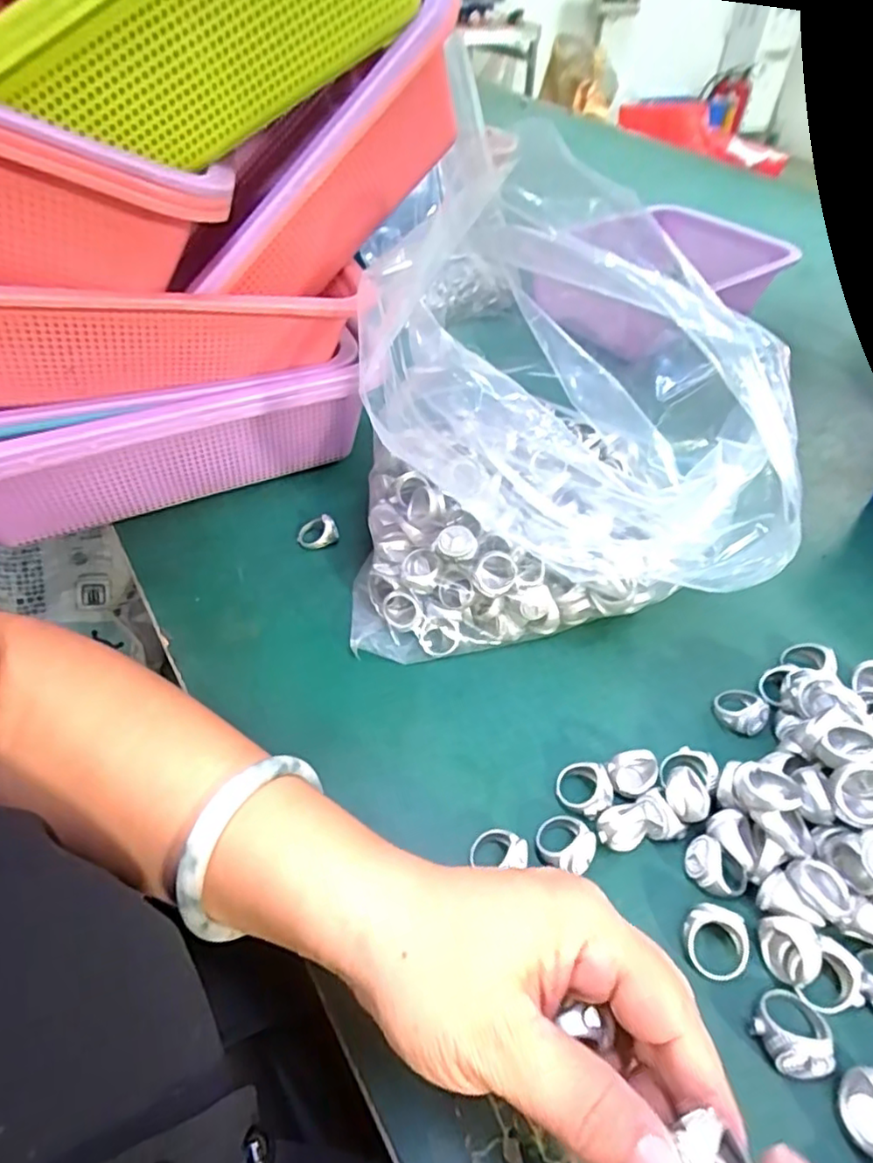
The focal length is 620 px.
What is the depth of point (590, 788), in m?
0.295
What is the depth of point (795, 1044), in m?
0.230
